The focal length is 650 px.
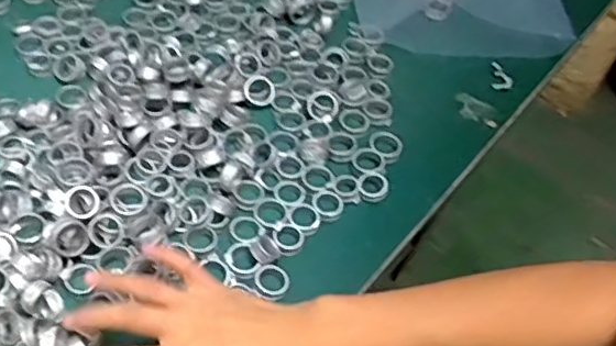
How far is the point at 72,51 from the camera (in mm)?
595

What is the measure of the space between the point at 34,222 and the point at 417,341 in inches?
11.23

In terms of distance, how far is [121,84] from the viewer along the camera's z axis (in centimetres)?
57.3

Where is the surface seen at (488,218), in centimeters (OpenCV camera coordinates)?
(40.3, 10.8, 154.1)

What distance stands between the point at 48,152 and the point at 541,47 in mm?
480

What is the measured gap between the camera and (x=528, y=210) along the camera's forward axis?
5.130 feet

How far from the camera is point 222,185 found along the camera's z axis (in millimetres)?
521

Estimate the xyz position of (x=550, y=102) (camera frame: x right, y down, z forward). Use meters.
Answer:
(0.601, -0.173, 1.745)

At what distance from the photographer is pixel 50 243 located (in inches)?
17.75

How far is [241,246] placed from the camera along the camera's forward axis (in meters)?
0.487

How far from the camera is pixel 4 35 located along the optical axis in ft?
1.968

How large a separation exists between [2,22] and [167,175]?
258 millimetres

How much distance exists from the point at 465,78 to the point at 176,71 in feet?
0.928

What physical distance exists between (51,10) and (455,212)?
1103mm

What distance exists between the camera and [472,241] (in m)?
1.540

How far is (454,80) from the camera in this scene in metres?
0.659

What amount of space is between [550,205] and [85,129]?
1.295 m

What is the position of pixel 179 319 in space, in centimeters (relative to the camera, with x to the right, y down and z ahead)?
(-8.2, 9.2, 39.6)
